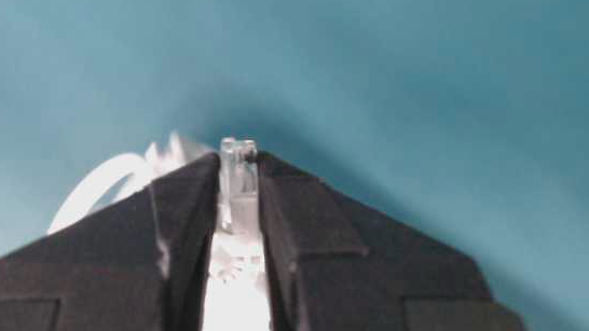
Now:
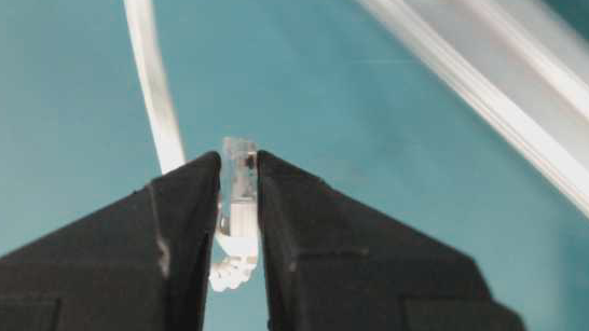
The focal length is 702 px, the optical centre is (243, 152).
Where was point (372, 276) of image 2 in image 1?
on the gripper
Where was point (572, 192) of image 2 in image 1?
out of view
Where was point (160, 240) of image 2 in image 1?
on the gripper
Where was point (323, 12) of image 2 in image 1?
out of view
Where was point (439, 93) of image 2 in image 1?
out of view
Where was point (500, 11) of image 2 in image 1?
out of view
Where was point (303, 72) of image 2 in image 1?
out of view
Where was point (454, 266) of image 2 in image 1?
on the gripper
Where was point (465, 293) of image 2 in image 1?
on the gripper
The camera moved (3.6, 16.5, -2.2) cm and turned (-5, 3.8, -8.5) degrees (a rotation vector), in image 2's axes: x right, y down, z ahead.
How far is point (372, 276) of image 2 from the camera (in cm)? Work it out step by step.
Same point in image 1: it moves with the camera, so can't triangulate
Depth ≈ 8.1 cm
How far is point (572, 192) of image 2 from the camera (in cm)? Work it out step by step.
Same point in image 1: out of view, so can't triangulate
Depth ≈ 21.2 cm
